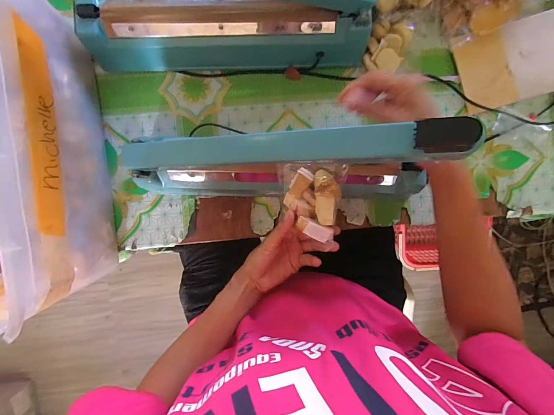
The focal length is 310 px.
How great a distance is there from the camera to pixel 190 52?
1.466 ft

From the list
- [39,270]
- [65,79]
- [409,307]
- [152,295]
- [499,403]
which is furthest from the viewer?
[152,295]

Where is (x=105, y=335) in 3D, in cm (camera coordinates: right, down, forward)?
(-65.0, 48.5, 116.4)

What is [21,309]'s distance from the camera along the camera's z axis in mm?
260

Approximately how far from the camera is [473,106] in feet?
1.555

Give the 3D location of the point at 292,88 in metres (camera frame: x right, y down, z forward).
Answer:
(0.025, -0.188, 0.486)

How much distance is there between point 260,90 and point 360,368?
1.325 feet

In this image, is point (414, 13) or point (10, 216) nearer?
point (10, 216)

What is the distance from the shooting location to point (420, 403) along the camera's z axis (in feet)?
0.740

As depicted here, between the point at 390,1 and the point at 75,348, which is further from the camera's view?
the point at 75,348

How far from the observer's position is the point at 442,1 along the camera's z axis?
42.7 cm

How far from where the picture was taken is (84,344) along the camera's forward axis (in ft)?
3.848

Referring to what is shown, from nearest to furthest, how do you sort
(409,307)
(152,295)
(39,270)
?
(39,270)
(409,307)
(152,295)

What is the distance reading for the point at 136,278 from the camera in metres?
1.142

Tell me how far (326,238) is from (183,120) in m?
0.292

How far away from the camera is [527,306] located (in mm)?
1131

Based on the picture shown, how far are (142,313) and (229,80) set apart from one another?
38.85 inches

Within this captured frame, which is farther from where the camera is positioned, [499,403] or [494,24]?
[494,24]

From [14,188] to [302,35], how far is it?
37.8 centimetres

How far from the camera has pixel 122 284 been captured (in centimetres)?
114.1

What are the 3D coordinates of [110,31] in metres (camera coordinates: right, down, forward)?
(-0.220, -0.232, 0.405)

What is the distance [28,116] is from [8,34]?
7.6 cm

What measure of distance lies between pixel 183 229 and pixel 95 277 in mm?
133
